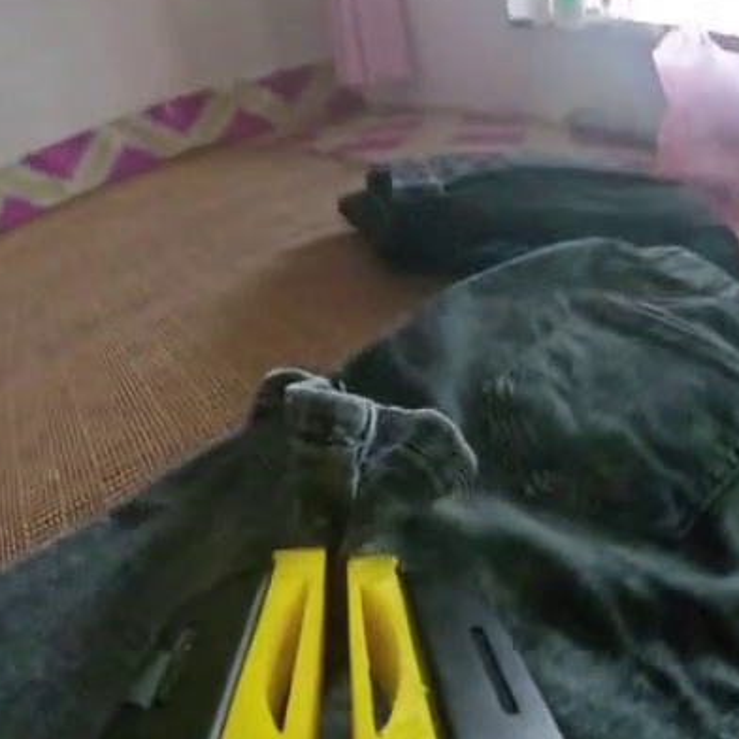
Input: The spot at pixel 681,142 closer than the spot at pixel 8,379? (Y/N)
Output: N
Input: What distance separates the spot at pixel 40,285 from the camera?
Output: Roughly 0.894m.
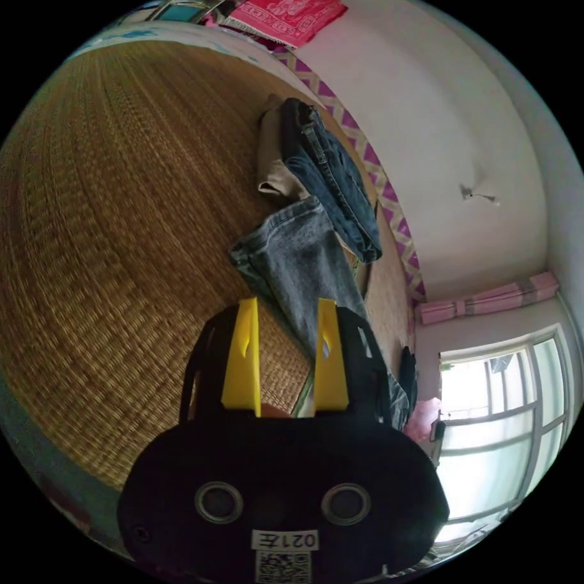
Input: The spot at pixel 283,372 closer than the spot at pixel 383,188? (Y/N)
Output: Y
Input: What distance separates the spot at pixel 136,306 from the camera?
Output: Roughly 0.121m.
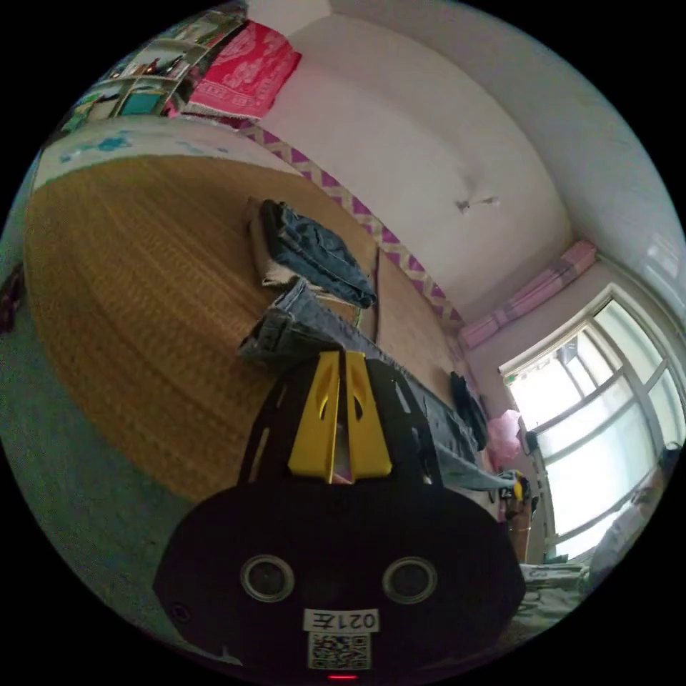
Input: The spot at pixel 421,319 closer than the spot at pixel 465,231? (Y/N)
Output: Y
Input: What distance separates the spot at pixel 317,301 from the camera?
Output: Roughly 0.534m.
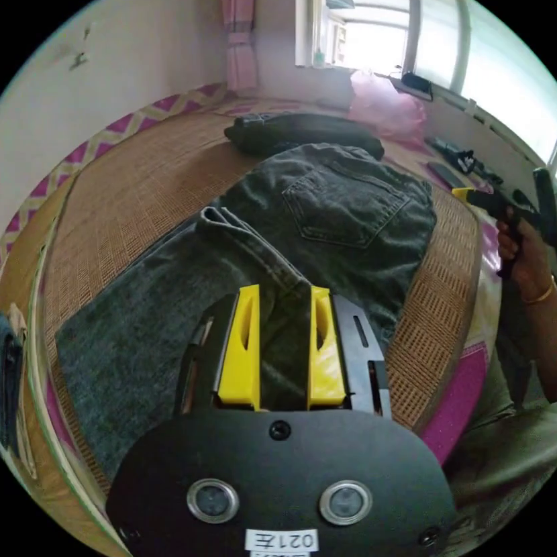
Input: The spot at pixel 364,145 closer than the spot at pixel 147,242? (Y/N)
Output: N
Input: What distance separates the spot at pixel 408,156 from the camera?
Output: Roughly 0.515m.
